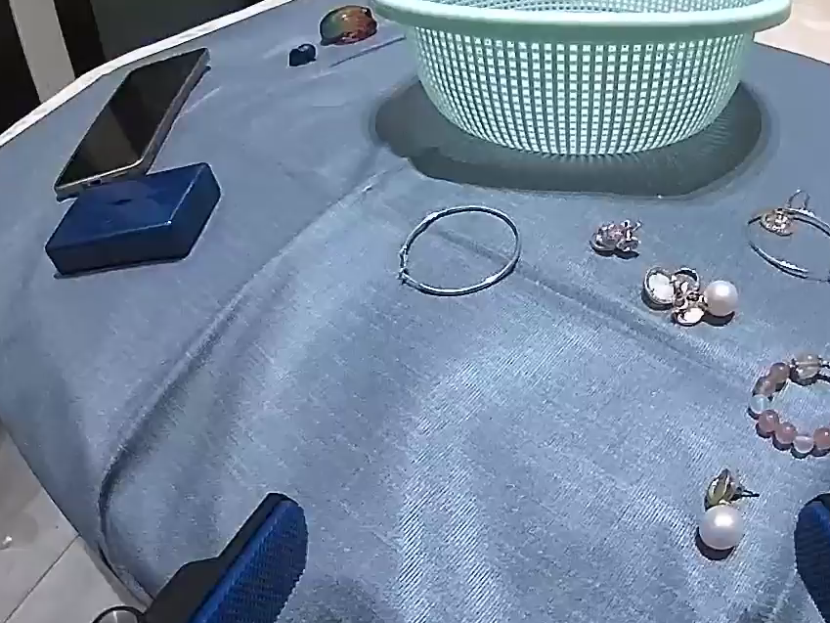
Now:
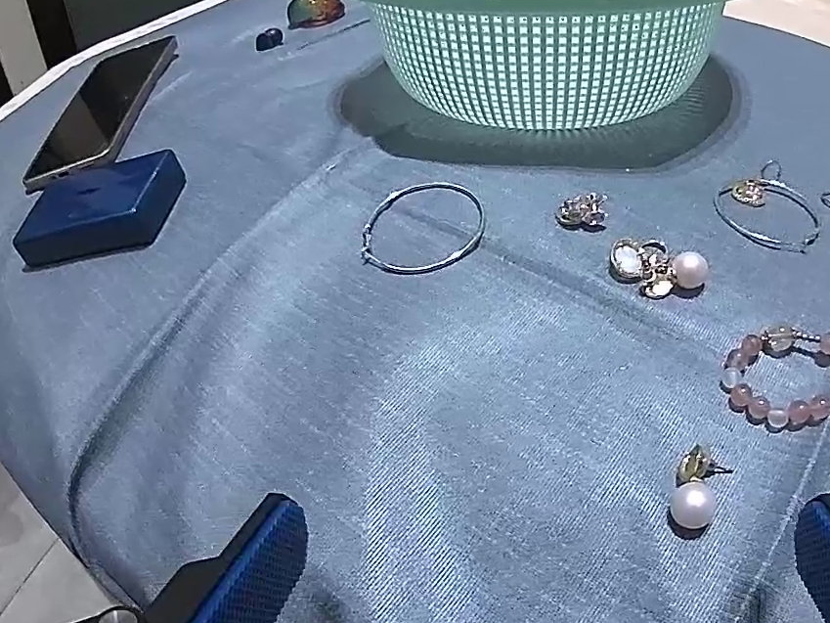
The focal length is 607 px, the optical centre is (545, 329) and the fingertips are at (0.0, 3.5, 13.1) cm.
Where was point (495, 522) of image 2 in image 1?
[527, 541]
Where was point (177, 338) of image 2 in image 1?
[212, 352]
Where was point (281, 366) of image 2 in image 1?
[316, 383]
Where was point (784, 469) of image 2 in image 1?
[808, 493]
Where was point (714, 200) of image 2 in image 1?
[743, 229]
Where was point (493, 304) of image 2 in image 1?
[528, 328]
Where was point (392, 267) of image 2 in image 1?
[428, 288]
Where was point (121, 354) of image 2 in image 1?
[154, 365]
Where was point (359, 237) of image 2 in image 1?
[395, 258]
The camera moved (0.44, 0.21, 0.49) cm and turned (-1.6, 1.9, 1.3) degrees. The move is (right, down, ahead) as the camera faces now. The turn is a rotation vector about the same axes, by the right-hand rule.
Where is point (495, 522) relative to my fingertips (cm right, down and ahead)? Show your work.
Match in image 1: (527, 541)
Lens distortion: too large to triangulate
Depth ≈ 14.6 cm
Right of the camera ≈ -1.3 cm
Down from the camera ≈ 4.8 cm
Offset = (right, down, depth) - fingertips = (-1.3, 4.8, 14.6) - (0.0, 3.5, 13.1) = (-1.3, 1.3, 1.5) cm
Between the fingers? maybe
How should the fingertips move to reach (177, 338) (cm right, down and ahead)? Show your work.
Match in image 1: (212, 352)
Lens distortion: too large to triangulate
Depth ≈ 18.7 cm
Right of the camera ≈ -13.1 cm
Down from the camera ≈ 0.3 cm
Offset = (right, down, depth) - fingertips = (-13.1, 0.3, 18.7) - (0.0, 3.5, 13.1) = (-13.1, -3.2, 5.6) cm
Between the fingers? no
